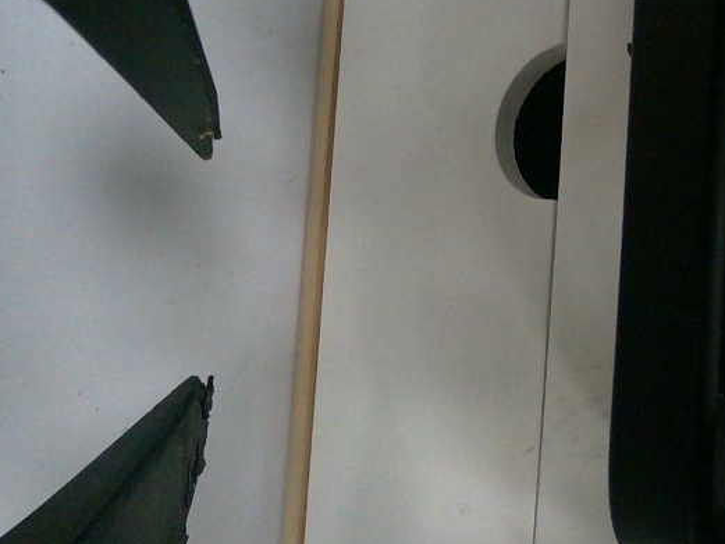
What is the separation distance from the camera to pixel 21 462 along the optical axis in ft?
0.58

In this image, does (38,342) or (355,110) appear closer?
(38,342)

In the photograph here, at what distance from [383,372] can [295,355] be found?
59mm

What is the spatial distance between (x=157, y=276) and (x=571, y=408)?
5.74 inches

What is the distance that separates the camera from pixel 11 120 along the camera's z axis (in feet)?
0.56

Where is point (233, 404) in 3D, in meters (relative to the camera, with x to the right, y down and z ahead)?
(-0.051, 0.052, 0.220)

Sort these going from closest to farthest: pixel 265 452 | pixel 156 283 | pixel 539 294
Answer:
pixel 539 294, pixel 156 283, pixel 265 452

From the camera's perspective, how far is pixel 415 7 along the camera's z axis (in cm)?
18.2

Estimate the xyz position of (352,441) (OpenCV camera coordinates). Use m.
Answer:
(-0.003, 0.059, 0.194)

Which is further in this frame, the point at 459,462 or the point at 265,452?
the point at 265,452

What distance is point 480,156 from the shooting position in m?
0.16

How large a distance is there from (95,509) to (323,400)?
0.14 meters

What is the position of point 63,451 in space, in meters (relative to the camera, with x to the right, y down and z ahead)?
(-0.098, 0.059, 0.184)

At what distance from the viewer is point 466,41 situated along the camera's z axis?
0.534 feet

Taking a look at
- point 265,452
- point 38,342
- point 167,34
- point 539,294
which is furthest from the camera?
point 265,452

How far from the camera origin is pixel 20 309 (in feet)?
0.57

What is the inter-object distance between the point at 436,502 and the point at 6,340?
0.460 feet

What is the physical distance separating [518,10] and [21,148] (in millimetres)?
156

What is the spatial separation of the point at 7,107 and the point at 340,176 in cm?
11.1

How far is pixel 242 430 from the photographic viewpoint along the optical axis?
223mm

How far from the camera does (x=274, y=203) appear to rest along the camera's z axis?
229 millimetres

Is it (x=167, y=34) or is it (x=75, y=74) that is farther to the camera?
(x=75, y=74)

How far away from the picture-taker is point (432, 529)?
6.27 inches
